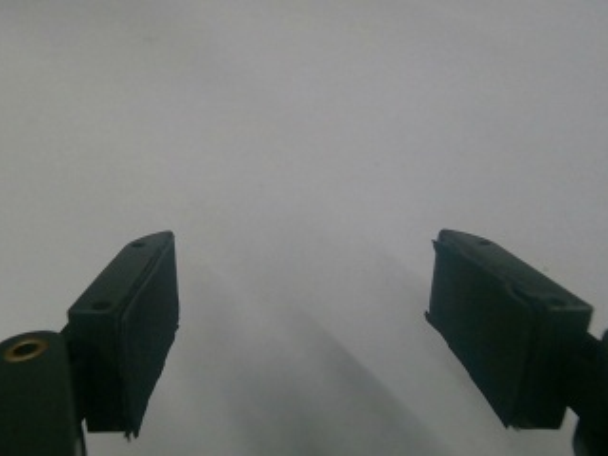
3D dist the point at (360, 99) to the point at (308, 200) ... 2.9 in
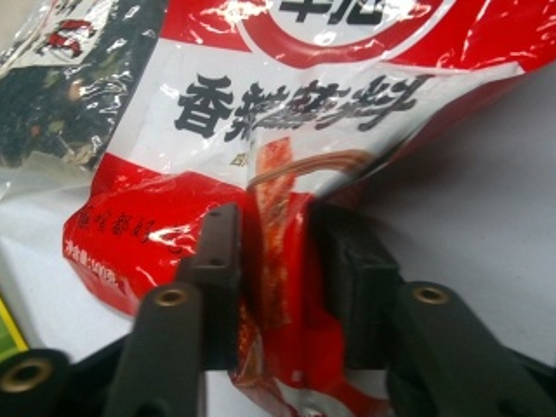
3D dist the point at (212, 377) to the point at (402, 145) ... 3.1 in
